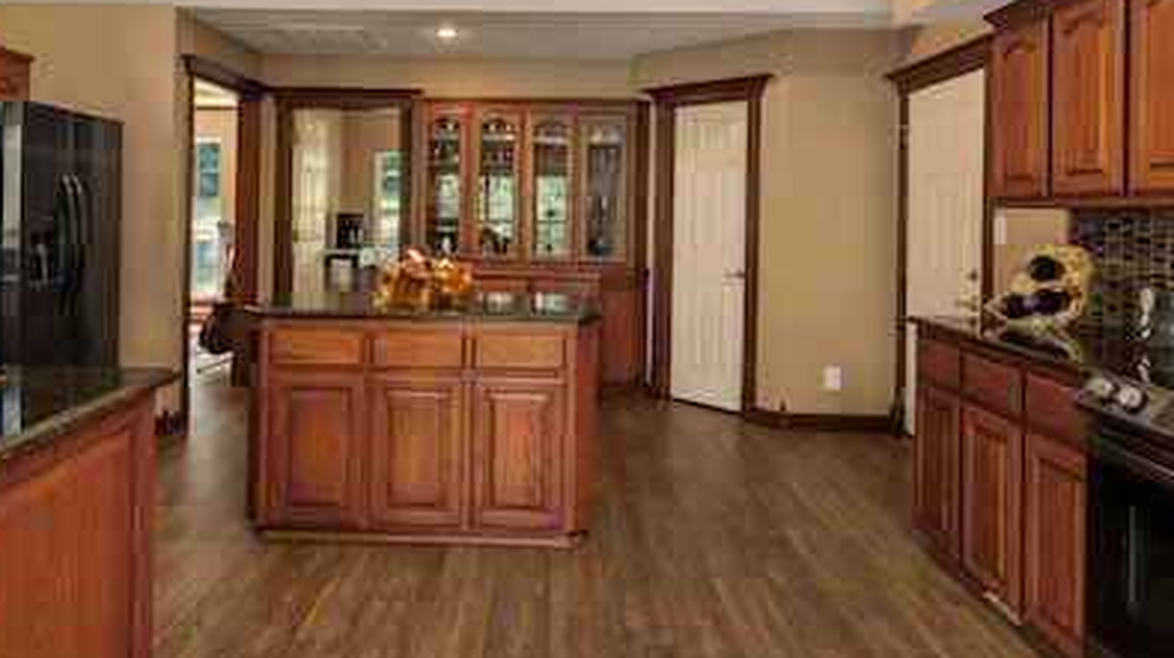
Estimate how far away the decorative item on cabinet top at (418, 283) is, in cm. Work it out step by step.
Endpoints: (378, 275), (472, 285)
Real span ≈ 38.9 cm
Span in the image = √((472 − 378)² + (285 − 275)²) = 95 px
Focal length ≈ 860 px
Distance = focal length × real span / span in the image = 860 × 38.9 / 95 = 352.1 cm
